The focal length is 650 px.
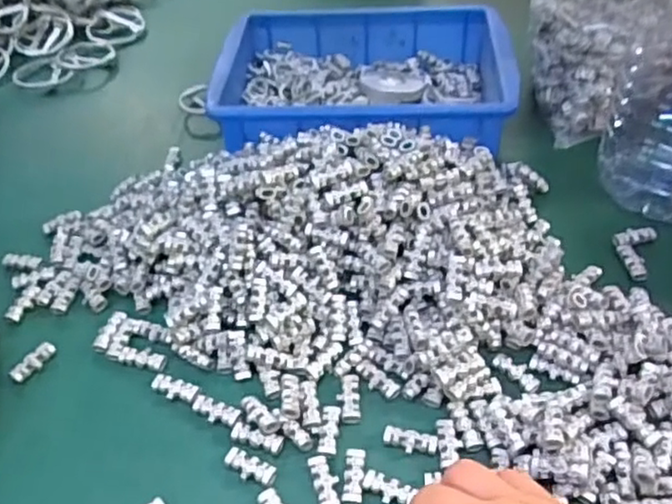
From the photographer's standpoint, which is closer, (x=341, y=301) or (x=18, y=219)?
(x=341, y=301)

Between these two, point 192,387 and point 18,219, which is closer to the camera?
point 192,387

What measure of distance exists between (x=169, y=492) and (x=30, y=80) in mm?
513

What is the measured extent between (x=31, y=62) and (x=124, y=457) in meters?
0.510

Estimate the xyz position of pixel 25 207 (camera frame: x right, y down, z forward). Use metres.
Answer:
(-0.268, -0.039, 0.564)

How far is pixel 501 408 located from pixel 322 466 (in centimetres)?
10.4

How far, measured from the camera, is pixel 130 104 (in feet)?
2.210

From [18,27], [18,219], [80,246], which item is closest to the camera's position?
[80,246]

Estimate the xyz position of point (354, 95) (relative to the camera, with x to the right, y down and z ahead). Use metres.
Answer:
(0.016, -0.137, 0.572)

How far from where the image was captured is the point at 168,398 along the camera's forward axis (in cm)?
39.8

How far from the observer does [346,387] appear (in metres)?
0.394

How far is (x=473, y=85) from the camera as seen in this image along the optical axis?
598 millimetres

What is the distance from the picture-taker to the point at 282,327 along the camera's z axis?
1.358ft

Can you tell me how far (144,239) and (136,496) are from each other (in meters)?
0.175

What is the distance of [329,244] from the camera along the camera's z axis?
435 millimetres

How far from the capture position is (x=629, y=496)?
13.24 inches

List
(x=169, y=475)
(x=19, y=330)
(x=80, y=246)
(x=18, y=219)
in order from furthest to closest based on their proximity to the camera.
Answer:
1. (x=18, y=219)
2. (x=80, y=246)
3. (x=19, y=330)
4. (x=169, y=475)

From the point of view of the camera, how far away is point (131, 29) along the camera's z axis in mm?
745

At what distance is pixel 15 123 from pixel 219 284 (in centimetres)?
36.0

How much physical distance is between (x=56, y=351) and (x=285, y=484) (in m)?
0.183

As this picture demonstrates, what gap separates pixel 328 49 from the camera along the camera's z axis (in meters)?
0.633

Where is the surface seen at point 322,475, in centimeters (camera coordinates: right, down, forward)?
(-0.7, 12.0, 35.3)

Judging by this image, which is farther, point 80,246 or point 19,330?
point 80,246
